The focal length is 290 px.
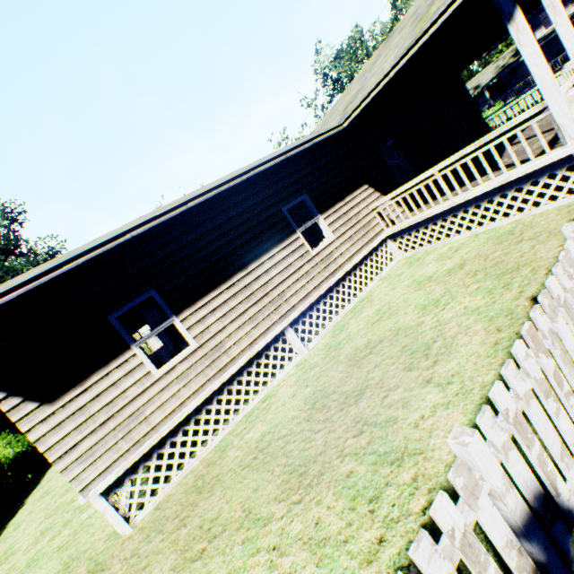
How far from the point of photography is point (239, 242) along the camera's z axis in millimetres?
7352

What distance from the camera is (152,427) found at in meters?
5.80

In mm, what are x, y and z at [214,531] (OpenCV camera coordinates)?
(-1013, 3430, 4027)

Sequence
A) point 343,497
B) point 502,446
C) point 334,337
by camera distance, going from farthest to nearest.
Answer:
point 334,337, point 343,497, point 502,446

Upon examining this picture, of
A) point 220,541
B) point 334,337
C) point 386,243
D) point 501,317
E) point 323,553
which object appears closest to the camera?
point 323,553

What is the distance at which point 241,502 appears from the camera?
4199mm

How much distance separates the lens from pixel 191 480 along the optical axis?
18.5ft

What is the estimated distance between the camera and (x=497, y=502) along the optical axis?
5.22 feet

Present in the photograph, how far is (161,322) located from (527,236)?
50.1ft

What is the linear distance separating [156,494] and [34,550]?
4772 millimetres

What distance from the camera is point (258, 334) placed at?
7.14 meters

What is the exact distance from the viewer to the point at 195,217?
6.95m

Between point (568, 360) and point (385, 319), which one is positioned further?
point (385, 319)

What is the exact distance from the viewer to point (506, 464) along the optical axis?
1620mm

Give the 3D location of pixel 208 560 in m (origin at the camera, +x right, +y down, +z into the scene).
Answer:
(-1.00, 3.48, 3.66)

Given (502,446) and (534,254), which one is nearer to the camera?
(502,446)

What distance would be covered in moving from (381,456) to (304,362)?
3867mm

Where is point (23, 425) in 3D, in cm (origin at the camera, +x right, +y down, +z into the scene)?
(-456, 240, 498)

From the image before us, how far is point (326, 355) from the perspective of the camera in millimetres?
6805

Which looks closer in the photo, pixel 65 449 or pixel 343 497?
pixel 343 497

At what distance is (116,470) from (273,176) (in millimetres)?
7692

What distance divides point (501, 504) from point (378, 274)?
869cm

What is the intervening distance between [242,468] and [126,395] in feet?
8.98
